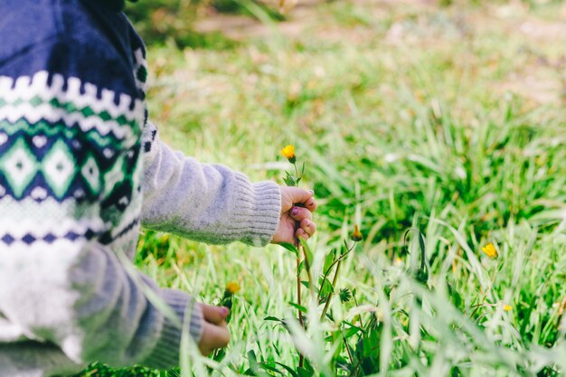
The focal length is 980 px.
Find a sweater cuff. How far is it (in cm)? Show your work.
Location: (174, 332)
Opposite edges: (160, 368), (188, 295)
Size in pixels = √((188 − 160)² + (368 − 295)²) = 78 px
Real size ≈ 7.3 cm
Depth = focal length × real size / size in pixels = 980 × 7.3 / 78 = 91.7 cm
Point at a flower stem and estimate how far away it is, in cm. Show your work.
Location: (299, 304)
Opposite edges: (298, 254), (301, 366)
Size in pixels = √((301 − 298)² + (366 − 254)²) = 112 px
Real size ≈ 11.6 cm
Depth = focal length × real size / size in pixels = 980 × 11.6 / 112 = 101.5 cm
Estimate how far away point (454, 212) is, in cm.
149.9
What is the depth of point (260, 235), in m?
1.081
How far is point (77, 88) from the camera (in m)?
0.851
